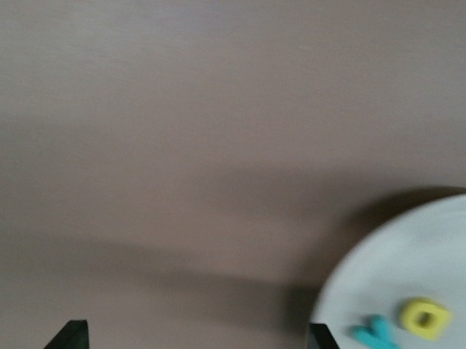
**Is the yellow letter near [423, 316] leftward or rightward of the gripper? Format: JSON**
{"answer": "right"}

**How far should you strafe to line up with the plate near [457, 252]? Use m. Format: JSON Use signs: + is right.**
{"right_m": 0.156}

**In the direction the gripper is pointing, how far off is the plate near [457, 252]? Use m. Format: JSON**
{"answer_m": 0.068}

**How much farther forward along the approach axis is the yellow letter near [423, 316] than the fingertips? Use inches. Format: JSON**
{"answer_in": 2.9}

